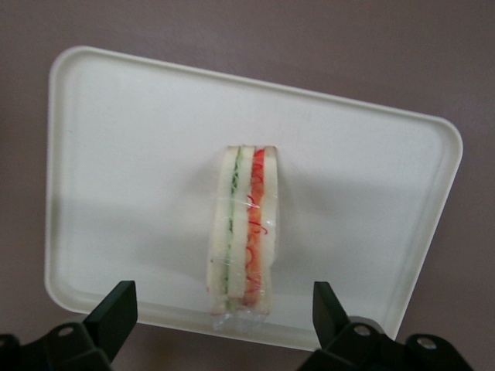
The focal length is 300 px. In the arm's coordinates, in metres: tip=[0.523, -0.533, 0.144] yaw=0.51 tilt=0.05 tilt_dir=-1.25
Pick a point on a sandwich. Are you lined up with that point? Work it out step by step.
Sandwich: at (244, 229)
Spot straight below the gripper: (234, 235)
Gap right in the picture ≈ 0.008 m
Gap up in the picture ≈ 0.005 m
Picture right, in the arm's axes = (cos(yaw), sin(yaw)) = (cos(0.51), sin(0.51)) = (0.873, 0.488)
Picture up, in the arm's axes = (-sin(yaw), cos(yaw)) = (-0.488, 0.873)
Move = gap right × picture right + gap up × picture up = 0.008 × (0.873, 0.488) + 0.005 × (-0.488, 0.873) = (0.005, 0.008) m
Goal = tip + move = (0.523, -0.533) + (0.005, 0.008) = (0.528, -0.525) m
Distance to move = √(0.005² + 0.008²) = 0.009 m
Lined up (within 0.02 m)? 0.009 < 0.02, so yes
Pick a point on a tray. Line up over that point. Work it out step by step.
Tray: at (116, 154)
Spot straight below the gripper: (234, 235)
Gap right in the picture ≈ -0.116 m
Gap up in the picture ≈ 0.058 m
Picture right, in the arm's axes = (cos(yaw), sin(yaw)) = (cos(0.51), sin(0.51)) = (0.873, 0.488)
Picture up, in the arm's axes = (-sin(yaw), cos(yaw)) = (-0.488, 0.873)
Move = gap right × picture right + gap up × picture up = -0.116 × (0.873, 0.488) + 0.058 × (-0.488, 0.873) = (-0.130, -0.006) m
Goal = tip + move = (0.523, -0.533) + (-0.130, -0.006) = (0.393, -0.539) m
Distance to move = √((-0.130)² + (-0.006)²) = 0.130 m
Lined up to begin with (within 0.02 m)? 0.130 ≥ 0.02, so no
